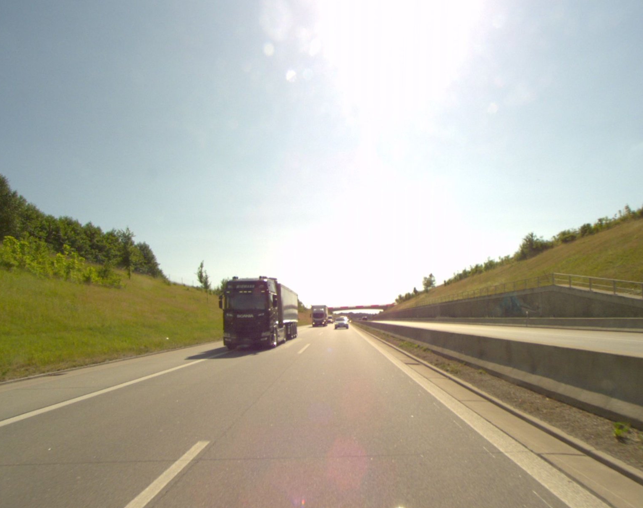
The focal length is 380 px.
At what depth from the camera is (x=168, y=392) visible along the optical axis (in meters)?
8.80

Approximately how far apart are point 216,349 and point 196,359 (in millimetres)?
5254

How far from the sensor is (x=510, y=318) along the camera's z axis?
36410mm

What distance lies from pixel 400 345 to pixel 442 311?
5444cm

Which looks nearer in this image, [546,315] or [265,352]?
[265,352]

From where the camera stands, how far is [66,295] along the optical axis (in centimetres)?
2542

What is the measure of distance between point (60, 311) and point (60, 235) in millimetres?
35744

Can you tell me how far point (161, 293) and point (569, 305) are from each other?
42328 millimetres

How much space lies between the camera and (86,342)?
58.5 feet

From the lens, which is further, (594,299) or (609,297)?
(594,299)

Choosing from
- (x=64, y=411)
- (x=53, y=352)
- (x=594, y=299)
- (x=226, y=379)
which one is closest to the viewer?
(x=64, y=411)

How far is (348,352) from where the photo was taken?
53.1ft

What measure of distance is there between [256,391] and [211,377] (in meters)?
2.93

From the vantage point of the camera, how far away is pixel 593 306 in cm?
2722

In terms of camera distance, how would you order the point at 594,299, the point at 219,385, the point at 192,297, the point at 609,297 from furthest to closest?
1. the point at 192,297
2. the point at 594,299
3. the point at 609,297
4. the point at 219,385

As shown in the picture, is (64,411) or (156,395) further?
(156,395)

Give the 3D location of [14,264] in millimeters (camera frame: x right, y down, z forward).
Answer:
(-19709, 904, 25573)

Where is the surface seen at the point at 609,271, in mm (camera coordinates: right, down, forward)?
(25255, 1646, 32782)

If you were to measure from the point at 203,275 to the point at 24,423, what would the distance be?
211ft

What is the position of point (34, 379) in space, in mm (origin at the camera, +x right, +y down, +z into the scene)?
(-9072, 4008, 11921)

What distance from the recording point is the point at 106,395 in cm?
874

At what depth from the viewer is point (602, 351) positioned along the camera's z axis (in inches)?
485

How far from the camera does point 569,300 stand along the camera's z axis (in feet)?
98.9
